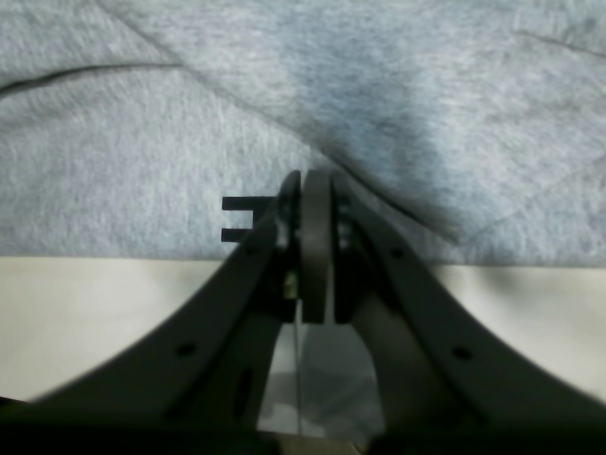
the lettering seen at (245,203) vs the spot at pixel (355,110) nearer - the spot at pixel (355,110)
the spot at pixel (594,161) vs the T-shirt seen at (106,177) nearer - the spot at pixel (594,161)
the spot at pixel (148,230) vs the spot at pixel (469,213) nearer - the spot at pixel (469,213)
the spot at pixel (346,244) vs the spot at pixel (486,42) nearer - the spot at pixel (346,244)
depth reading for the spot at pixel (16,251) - 18 cm
